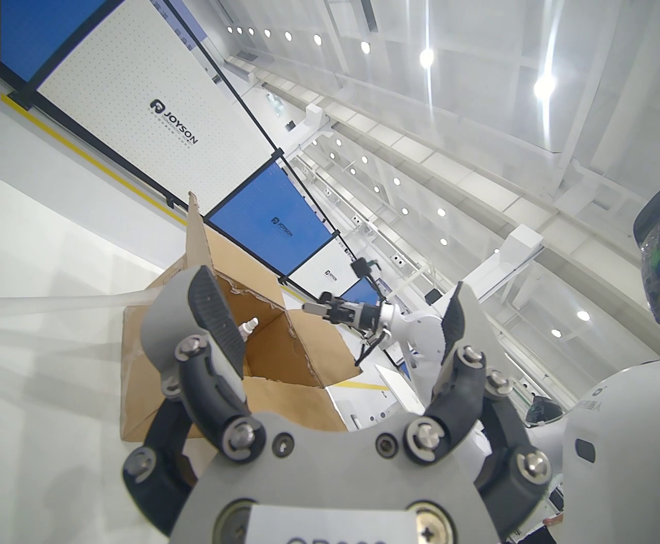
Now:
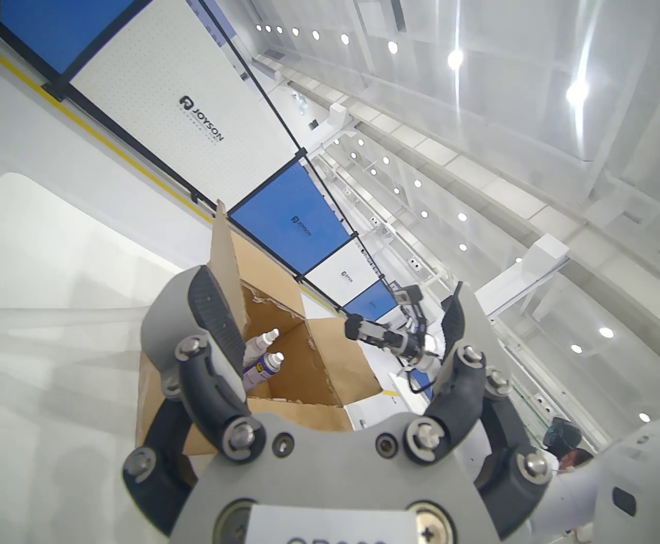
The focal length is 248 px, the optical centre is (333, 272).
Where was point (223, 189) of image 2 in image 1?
[199, 192]
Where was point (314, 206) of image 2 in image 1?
[294, 206]
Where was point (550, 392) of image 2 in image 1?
[534, 376]
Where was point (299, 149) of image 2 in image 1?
[275, 150]
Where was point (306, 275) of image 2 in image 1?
[290, 276]
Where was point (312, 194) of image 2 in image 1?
[292, 195]
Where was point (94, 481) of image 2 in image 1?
[80, 461]
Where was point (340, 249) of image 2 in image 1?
[322, 248]
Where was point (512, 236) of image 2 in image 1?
[489, 228]
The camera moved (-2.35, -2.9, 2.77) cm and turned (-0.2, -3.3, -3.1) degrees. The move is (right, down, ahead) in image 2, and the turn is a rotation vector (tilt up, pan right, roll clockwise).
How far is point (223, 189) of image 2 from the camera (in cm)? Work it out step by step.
Same point in image 1: (199, 192)
Lens distortion: small
Corrected for the turn = (199, 192) rotated by (0.2, 3.3, 3.1) degrees = (221, 187)
Shift in x = 221 - 223 = -2 px, too small to triangulate
Depth by eye ≈ 239.3 cm
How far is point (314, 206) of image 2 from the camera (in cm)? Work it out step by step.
Same point in image 1: (294, 206)
Lens distortion: small
Corrected for the turn = (294, 206) rotated by (0.2, 3.3, 3.1) degrees = (312, 204)
Shift in x = 312 - 314 = -2 px, too small to triangulate
Depth by eye ≈ 300.8 cm
